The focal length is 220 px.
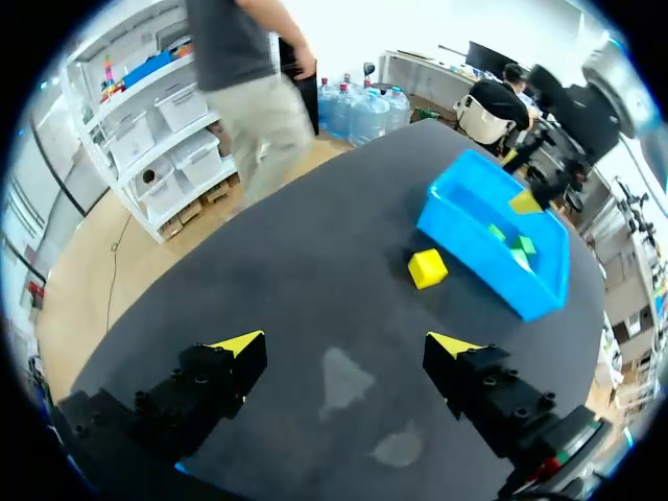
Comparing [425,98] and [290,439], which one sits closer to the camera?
[290,439]

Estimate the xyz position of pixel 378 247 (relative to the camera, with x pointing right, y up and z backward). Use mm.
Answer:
(43, 9, -275)

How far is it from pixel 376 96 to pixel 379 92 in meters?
0.17

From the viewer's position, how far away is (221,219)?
3.850 feet

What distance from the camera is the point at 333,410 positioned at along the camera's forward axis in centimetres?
17.8

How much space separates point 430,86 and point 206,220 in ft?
9.01

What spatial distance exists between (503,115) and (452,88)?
4.151 ft

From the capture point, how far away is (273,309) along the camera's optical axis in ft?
0.75

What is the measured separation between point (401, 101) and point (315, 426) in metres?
1.81

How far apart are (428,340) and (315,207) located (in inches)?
9.56

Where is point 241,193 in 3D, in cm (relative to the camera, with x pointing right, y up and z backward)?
(-66.6, 39.9, -127.9)

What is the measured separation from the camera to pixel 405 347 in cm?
21.4

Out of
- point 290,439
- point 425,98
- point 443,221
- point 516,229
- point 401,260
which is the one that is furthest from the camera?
point 425,98

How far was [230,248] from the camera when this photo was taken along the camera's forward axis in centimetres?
26.4

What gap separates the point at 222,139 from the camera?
1103 millimetres

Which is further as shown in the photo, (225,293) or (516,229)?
(516,229)

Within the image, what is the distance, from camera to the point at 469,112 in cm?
115.5

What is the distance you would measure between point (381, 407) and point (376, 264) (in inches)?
6.47

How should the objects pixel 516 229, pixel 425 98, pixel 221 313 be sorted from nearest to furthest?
pixel 221 313, pixel 516 229, pixel 425 98

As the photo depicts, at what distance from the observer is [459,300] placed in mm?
242

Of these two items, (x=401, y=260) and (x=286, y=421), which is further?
(x=401, y=260)

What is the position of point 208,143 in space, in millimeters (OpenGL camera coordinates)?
(-780, 640, -964)

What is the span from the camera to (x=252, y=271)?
25.0cm
